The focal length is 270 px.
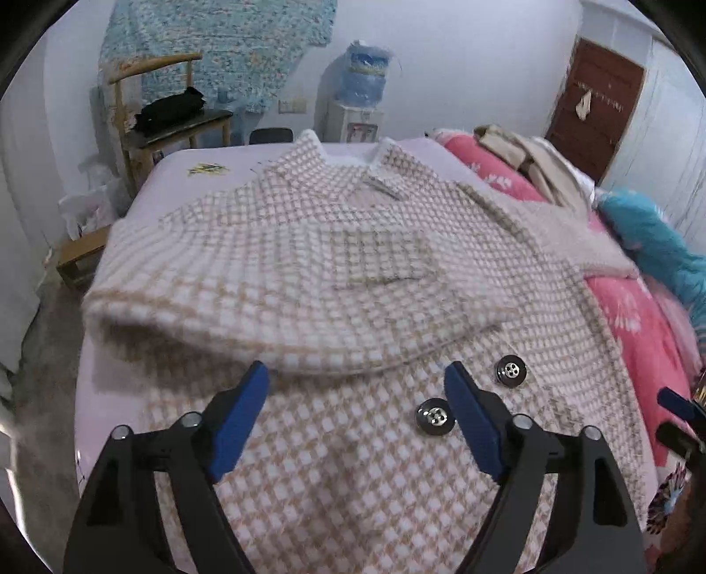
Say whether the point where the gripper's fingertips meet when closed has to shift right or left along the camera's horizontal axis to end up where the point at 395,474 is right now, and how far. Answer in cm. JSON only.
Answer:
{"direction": "right", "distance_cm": 2.5}

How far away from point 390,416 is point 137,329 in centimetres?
19.5

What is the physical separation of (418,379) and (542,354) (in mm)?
137

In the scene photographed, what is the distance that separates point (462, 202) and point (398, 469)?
0.358 m

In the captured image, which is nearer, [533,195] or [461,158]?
[533,195]

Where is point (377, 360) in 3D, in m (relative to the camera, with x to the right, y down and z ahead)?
(0.015, 0.039, 0.167)

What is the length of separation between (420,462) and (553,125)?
315.0 centimetres

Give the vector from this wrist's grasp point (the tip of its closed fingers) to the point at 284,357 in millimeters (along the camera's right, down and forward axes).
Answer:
(-39, 0, 18)

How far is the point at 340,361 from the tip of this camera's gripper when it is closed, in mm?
29

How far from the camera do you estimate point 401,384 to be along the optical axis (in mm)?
179

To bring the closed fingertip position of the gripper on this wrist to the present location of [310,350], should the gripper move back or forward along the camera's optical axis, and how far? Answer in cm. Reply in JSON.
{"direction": "forward", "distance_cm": 2.3}

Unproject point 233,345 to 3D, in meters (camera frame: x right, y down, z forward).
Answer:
(-0.069, 0.027, 0.143)

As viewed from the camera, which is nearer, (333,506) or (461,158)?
(333,506)

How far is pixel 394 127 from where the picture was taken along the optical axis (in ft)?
4.839

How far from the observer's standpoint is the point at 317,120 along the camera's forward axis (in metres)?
1.420

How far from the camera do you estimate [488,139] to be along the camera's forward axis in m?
0.490

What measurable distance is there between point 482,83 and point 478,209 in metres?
1.896

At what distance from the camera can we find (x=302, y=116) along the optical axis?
4.497 ft

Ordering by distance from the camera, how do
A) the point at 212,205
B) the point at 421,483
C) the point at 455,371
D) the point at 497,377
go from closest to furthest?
the point at 455,371 < the point at 421,483 < the point at 497,377 < the point at 212,205

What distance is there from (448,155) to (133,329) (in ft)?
1.888

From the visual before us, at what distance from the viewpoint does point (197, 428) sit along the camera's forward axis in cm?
6.4

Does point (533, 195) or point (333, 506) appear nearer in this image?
point (333, 506)

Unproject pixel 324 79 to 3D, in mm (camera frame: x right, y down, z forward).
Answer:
(-169, -1278, 1212)

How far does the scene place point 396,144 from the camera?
0.382 meters

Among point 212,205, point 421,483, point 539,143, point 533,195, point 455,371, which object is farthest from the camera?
point 539,143

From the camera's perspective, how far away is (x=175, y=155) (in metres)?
0.352

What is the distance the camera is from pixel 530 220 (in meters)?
0.352
